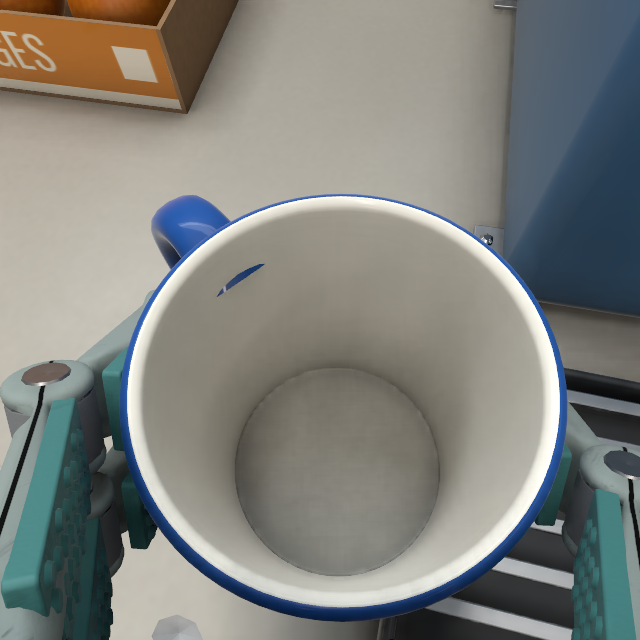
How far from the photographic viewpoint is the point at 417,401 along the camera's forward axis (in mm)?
175

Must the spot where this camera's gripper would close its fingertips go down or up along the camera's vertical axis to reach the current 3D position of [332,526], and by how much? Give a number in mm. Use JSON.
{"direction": "down", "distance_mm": 47}

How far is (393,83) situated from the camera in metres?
0.354

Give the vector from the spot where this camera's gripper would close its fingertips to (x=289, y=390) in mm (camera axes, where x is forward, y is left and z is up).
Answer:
(51, 16, -7)

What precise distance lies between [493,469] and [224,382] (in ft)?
0.242

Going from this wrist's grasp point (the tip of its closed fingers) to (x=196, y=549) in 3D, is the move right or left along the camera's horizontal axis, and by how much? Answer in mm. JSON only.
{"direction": "left", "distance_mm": 24}

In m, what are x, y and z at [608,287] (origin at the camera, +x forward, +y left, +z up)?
(0.240, -0.136, 0.015)

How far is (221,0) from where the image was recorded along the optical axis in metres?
0.370

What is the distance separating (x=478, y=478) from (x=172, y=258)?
10.2 cm

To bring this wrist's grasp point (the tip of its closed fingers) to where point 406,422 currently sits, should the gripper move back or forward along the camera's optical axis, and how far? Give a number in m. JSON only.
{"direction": "forward", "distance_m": 0.045}

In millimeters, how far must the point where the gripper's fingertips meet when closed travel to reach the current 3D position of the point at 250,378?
39

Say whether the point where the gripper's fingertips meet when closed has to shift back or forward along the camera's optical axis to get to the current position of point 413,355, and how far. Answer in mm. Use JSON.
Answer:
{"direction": "forward", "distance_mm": 23}

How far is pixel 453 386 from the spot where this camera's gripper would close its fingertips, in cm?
3.4

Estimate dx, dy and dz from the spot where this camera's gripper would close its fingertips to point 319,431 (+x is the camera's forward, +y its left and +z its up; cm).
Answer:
(4.4, 0.5, -2.0)

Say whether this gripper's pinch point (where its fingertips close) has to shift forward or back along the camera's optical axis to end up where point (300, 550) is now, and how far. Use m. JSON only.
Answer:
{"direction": "forward", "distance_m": 0.027}

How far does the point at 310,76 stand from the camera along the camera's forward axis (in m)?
0.360

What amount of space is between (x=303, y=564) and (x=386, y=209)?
112 millimetres

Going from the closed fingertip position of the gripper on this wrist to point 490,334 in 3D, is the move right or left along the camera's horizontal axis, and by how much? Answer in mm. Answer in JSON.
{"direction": "right", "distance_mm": 32}

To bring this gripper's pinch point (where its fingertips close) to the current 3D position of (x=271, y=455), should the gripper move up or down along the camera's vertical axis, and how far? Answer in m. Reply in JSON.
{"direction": "down", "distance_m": 0.027}

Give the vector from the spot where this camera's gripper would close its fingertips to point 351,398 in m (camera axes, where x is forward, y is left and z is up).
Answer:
(0.049, -0.006, -0.009)
